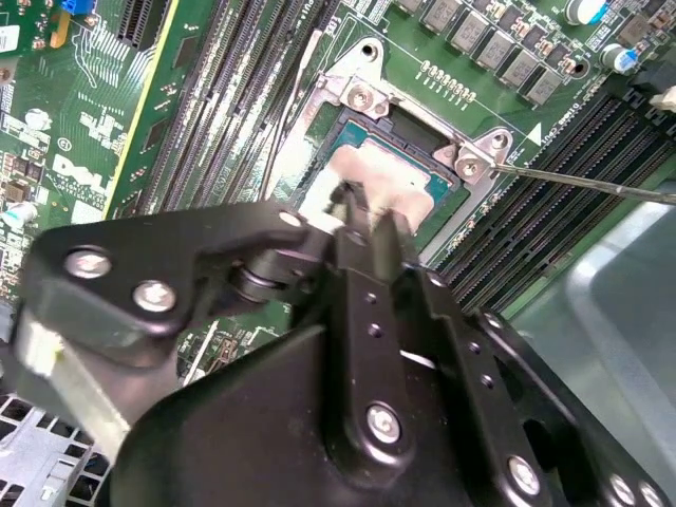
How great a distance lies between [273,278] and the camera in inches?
4.38

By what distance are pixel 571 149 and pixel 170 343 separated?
0.14 m

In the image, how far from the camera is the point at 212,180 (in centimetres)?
16.2

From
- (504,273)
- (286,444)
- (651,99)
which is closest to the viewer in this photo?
(286,444)

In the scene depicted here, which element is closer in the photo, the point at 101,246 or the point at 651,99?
the point at 101,246

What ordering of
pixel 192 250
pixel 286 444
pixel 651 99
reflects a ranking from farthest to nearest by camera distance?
pixel 651 99 → pixel 192 250 → pixel 286 444

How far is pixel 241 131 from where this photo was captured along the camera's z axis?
0.15 meters

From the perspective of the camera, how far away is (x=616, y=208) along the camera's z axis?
162 mm

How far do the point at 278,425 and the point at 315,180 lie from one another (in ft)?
0.35

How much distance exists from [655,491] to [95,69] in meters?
0.20

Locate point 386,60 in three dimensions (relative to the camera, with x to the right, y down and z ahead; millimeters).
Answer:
(16, -63, 139)

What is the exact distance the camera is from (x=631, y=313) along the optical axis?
0.15 m

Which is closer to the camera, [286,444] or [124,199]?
[286,444]

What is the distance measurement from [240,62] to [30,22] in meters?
0.06

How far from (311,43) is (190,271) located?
0.09 meters

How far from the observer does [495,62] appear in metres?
0.13

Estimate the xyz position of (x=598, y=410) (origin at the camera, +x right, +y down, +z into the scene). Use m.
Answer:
(0.089, 0.054, 0.140)

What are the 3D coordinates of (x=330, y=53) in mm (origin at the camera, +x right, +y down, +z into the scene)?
(-2, -65, 138)

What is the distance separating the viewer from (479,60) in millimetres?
132

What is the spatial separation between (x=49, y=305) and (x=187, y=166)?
10.4 cm

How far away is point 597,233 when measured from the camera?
169 mm

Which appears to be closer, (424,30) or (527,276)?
(424,30)

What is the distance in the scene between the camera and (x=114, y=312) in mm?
64
